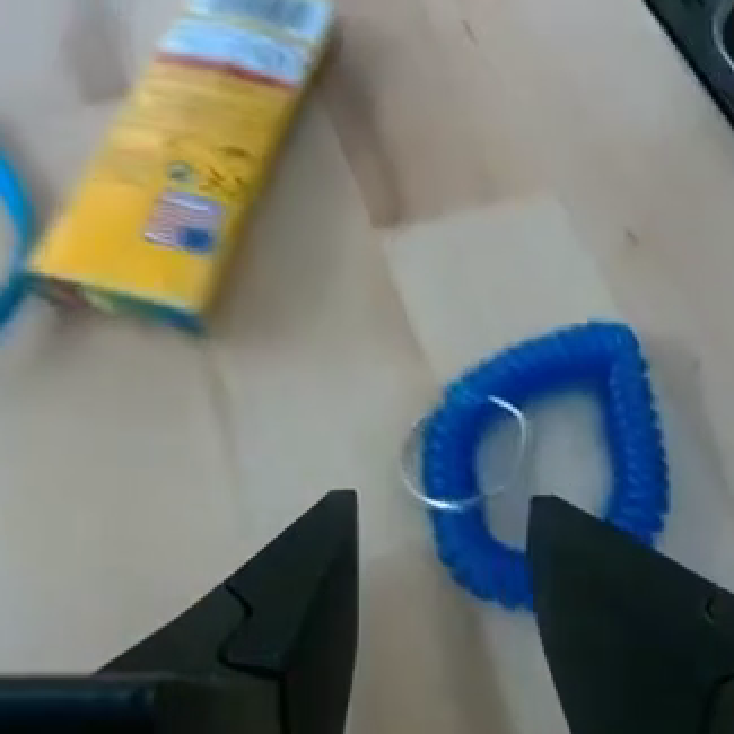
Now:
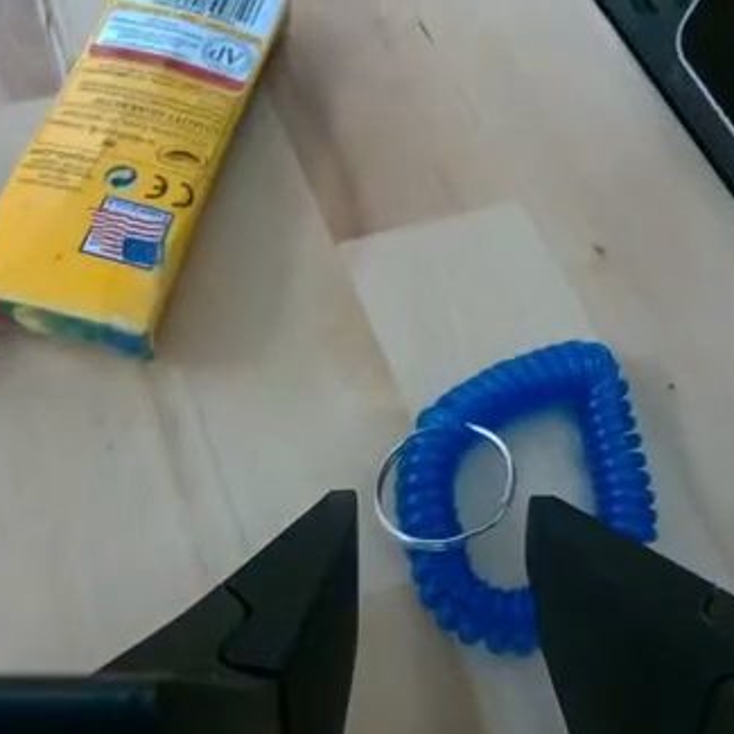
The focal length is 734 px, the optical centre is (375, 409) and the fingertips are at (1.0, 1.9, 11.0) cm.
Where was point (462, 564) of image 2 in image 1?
[479, 525]
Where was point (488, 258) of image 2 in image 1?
[520, 244]
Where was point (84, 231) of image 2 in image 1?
[147, 221]
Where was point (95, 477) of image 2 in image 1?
[153, 439]
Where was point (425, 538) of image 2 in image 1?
[445, 501]
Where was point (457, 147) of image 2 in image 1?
[495, 141]
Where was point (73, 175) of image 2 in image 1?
[138, 171]
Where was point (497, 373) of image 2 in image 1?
[522, 352]
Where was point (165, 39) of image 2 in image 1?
[223, 46]
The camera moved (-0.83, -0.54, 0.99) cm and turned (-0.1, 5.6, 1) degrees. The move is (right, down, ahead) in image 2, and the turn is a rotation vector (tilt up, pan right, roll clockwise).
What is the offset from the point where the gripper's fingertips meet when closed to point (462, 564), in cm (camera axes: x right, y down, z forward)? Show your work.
Same point in image 1: (479, 525)
Lens distortion: small
Corrected for the turn = (479, 525) rotated by (0.1, -5.6, -1) degrees = (409, 521)
Parallax in x = 409 − 462 = -53 px
Pixels from centre = 409 − 375 = 34 px
Depth = (focal length × move right − pixels from centre × move ahead) / parallax = (734 × (-0.83) − 34 × 0.99) / (-53) = (-609.22 − 33.66) / (-53) = -642.88 / (-53) = 12.1 cm
Right of the camera = (x − centre x) × depth / focal length = (462 − 375) × 12.1 / 734 = 1.4 cm
Down from the camera = (y − centre y) × depth / focal length = (564 − 409) × 12.1 / 734 = 2.6 cm
Offset = (right, down, depth) − fingertips = (1.4, 2.6, 12.1) − (1.0, 1.9, 11.0) = (0.4, 0.7, 1.1) cm
Is that point where the fingertips would close? maybe
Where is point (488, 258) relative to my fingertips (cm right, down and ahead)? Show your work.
Same point in image 1: (520, 244)
Lens distortion: small
Corrected for the turn = (520, 244) rotated by (0.1, -5.6, -1) degrees = (444, 243)
Parallax in x = 444 − 488 = -44 px
Pixels from centre = 444 − 375 = 69 px
Depth = (focal length × move right − pixels from centre × move ahead) / parallax = (734 × (-0.83) − 69 × 0.99) / (-44) = (-609.22 − 68.31) / (-44) = -677.53 / (-44) = 15.4 cm
Right of the camera = (x − centre x) × depth / focal length = (488 − 375) × 15.4 / 734 = 2.4 cm
Down from the camera = (y − centre y) × depth / focal length = (258 − 409) × 15.4 / 734 = -3.2 cm
Offset = (right, down, depth) − fingertips = (2.4, -3.2, 15.4) − (1.0, 1.9, 11.0) = (1.4, -5.1, 4.4) cm
Is that point where the fingertips would close? no
